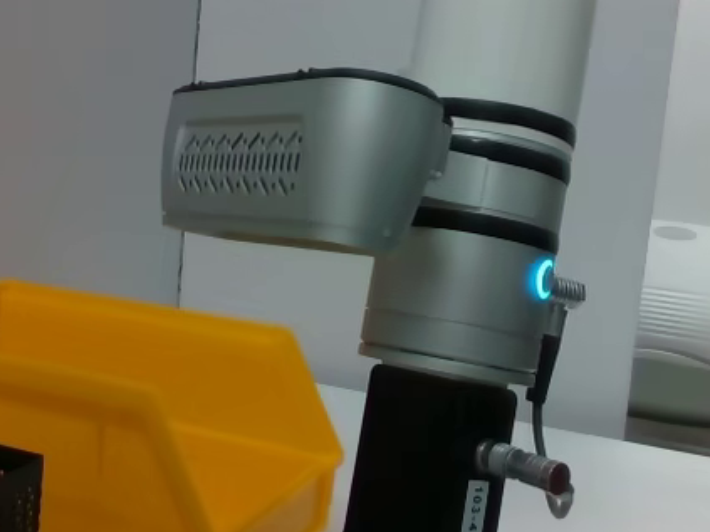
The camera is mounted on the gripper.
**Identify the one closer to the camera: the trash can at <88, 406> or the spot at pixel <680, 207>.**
the trash can at <88, 406>

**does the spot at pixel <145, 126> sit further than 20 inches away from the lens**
yep

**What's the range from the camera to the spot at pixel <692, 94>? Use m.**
2.908 meters

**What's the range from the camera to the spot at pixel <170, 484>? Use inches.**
15.7 inches

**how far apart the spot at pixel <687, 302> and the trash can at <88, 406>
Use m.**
2.587 meters

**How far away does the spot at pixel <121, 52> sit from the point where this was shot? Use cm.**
78.6 centimeters

